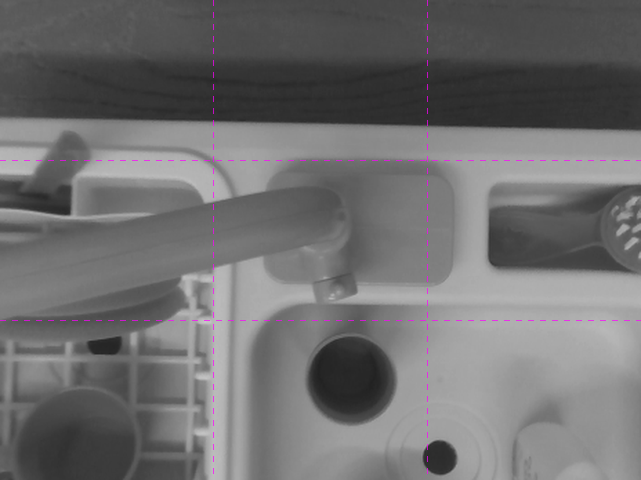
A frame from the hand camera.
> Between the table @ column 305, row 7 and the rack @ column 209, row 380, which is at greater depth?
the table
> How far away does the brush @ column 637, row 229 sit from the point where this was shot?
about 377 mm
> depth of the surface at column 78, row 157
about 351 mm
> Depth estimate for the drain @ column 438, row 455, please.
about 444 mm
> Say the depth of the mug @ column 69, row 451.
about 430 mm
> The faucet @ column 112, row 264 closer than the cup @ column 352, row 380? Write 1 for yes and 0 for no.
1
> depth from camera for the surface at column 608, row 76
about 493 mm
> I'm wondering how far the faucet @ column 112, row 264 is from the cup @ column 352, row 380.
about 236 mm
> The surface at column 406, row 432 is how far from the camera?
about 442 mm
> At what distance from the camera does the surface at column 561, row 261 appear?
about 406 mm
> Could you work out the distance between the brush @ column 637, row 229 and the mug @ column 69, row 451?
about 296 mm
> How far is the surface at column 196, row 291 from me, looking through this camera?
about 421 mm
